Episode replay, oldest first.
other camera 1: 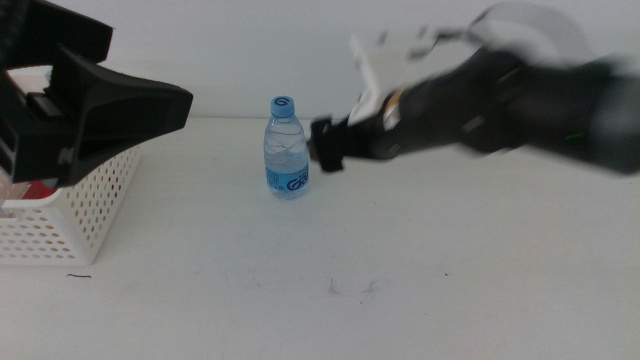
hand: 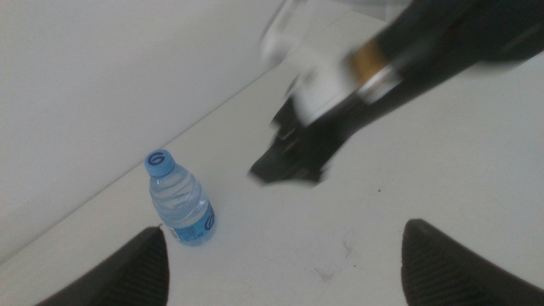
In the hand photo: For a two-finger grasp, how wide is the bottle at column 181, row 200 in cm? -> Just about 6.1 centimetres.
